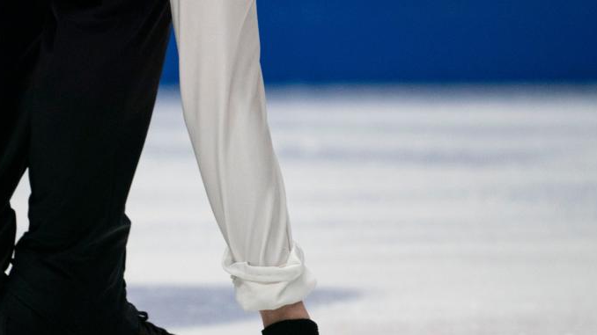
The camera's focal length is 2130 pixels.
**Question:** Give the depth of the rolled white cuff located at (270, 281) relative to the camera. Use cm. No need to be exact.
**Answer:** 235

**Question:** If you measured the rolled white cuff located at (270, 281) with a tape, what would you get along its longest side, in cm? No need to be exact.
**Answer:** 9

